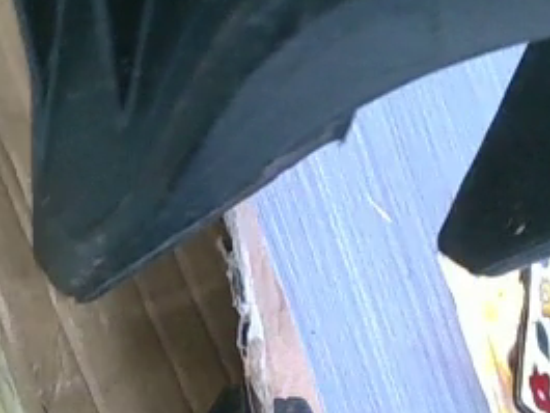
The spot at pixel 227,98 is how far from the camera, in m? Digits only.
0.066
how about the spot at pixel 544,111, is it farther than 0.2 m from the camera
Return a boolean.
False
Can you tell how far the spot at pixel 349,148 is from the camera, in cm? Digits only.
52.0
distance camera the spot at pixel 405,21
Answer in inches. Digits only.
2.2
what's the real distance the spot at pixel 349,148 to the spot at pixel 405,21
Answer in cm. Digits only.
46.7
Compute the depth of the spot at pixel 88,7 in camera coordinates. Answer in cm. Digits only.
9.1
